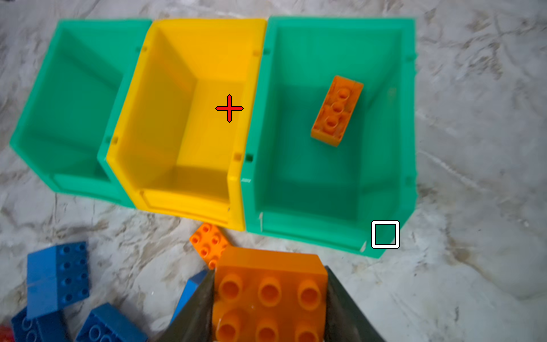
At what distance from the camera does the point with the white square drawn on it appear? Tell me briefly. Close to 5.8 inches.
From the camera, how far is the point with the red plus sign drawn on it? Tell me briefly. That's 9.8 inches.
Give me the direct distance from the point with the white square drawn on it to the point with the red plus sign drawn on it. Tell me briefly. Straight line: 8.4 inches.
